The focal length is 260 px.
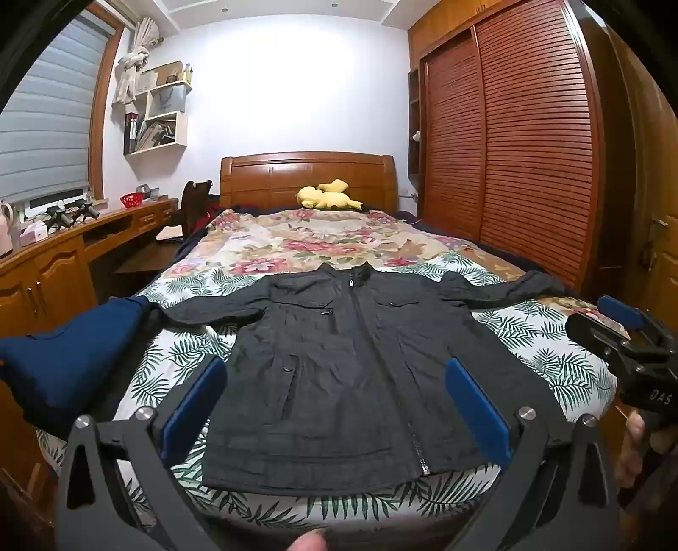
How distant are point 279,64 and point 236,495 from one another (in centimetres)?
256.0

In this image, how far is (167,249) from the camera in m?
1.366

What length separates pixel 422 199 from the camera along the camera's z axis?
1864 mm

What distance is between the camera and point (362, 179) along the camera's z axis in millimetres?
2037

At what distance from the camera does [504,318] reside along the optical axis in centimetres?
54.6

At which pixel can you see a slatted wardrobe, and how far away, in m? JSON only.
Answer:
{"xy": [530, 148], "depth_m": 0.774}

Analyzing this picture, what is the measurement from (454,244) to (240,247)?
972mm

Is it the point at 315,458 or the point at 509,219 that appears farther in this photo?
the point at 509,219

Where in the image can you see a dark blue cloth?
(72, 360)

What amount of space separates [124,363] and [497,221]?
1.461 meters

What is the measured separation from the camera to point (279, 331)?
501 millimetres

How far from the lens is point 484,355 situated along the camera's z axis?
0.408 metres

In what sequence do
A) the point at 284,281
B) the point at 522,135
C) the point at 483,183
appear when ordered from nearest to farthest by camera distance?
1. the point at 284,281
2. the point at 522,135
3. the point at 483,183

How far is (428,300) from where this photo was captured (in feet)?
2.066

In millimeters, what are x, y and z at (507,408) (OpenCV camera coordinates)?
(59, 44, 68)

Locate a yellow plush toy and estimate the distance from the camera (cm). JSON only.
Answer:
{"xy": [329, 197], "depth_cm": 185.9}

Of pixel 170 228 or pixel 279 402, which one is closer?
pixel 279 402

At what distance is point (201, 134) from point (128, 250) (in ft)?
3.805

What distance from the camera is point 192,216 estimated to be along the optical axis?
132.6cm

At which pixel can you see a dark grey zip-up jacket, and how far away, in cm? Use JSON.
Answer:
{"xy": [339, 373], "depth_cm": 38.0}

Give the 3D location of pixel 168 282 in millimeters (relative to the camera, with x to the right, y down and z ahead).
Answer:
(-565, 0, 748)
